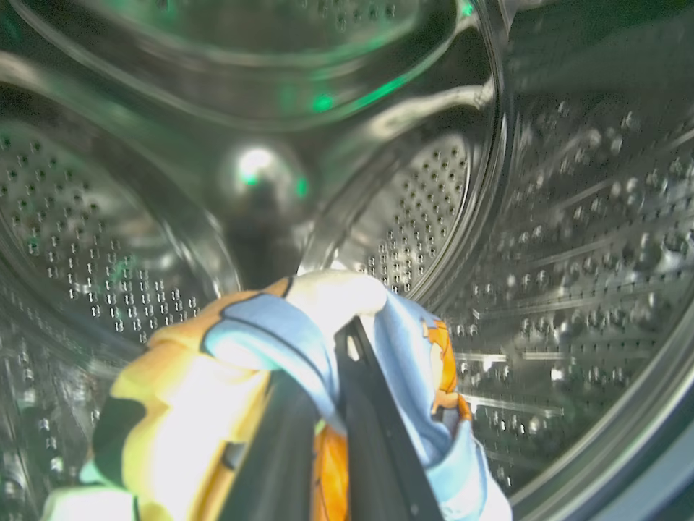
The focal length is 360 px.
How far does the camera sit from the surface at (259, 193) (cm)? 32.9 cm
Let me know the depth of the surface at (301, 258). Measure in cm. 36.2 cm
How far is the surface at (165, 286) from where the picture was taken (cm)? 36.8 cm
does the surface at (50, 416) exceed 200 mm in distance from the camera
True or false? true
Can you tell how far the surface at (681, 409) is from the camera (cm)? 14.7 cm
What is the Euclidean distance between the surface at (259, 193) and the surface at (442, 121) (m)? 0.188 m
